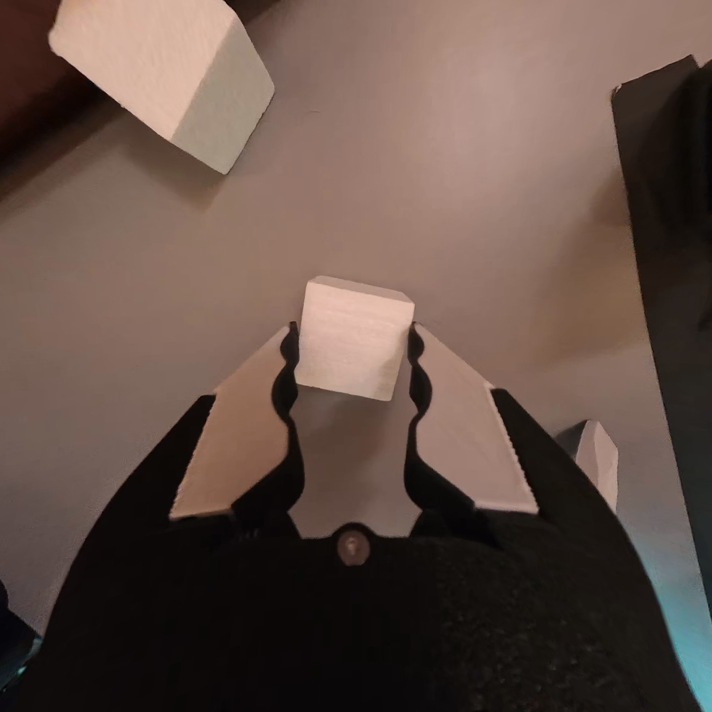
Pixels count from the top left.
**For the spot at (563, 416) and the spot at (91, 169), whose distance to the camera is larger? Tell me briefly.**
the spot at (563, 416)

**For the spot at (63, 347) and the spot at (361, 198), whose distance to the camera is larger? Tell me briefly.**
the spot at (63, 347)

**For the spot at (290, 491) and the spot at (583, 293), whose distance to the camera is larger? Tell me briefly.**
the spot at (583, 293)

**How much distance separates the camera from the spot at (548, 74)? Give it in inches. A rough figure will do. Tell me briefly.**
Close to 6 inches.

